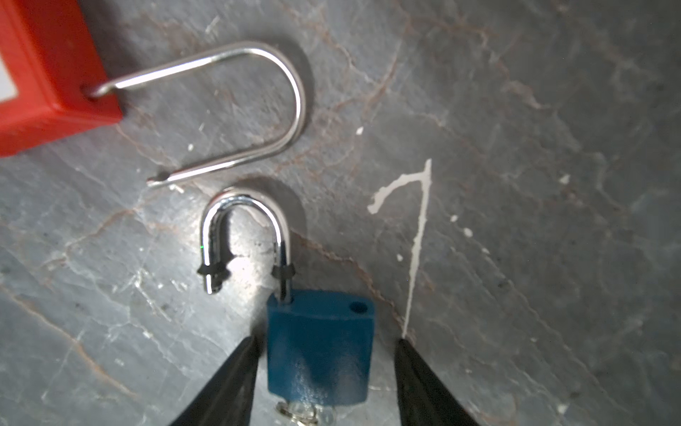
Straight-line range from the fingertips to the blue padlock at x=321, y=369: 1 cm.
